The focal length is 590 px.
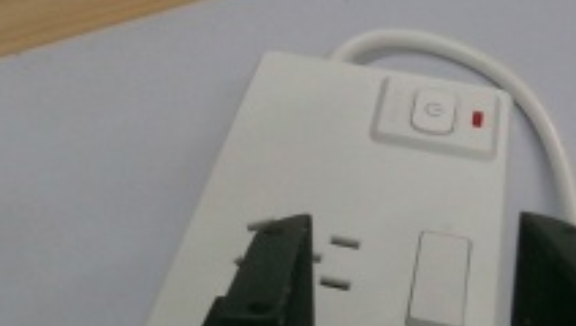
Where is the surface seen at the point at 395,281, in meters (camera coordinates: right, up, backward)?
(0.028, -0.030, -0.148)

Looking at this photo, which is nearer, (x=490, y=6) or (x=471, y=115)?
(x=471, y=115)

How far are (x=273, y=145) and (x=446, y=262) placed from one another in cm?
6.3

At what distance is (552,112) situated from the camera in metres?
0.218

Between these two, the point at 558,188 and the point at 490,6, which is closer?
the point at 558,188

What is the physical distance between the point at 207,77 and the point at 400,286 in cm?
12.5

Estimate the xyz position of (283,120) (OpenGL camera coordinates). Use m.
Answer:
(-0.001, 0.013, -0.186)

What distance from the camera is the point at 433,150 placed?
0.575ft

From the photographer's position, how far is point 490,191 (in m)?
0.165

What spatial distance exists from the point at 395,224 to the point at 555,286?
0.254 feet

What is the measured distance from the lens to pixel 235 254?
0.156 m

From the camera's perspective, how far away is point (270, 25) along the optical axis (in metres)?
0.255

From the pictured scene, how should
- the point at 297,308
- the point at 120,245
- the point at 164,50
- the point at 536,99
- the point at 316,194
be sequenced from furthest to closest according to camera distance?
the point at 164,50, the point at 536,99, the point at 120,245, the point at 316,194, the point at 297,308

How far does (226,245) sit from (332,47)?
11.6 cm

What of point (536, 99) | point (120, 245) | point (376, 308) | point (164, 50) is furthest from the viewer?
point (164, 50)

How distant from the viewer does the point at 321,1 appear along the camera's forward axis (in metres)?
0.264

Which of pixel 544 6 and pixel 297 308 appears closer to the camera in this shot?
pixel 297 308

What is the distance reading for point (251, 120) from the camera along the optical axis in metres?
0.187

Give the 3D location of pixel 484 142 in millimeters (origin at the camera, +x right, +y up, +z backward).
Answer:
(59, 6, -174)

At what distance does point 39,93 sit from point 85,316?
9.8cm

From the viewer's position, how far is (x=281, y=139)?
18.1 cm

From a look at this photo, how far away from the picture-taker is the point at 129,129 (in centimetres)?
22.2

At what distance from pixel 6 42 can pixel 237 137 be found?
158 millimetres
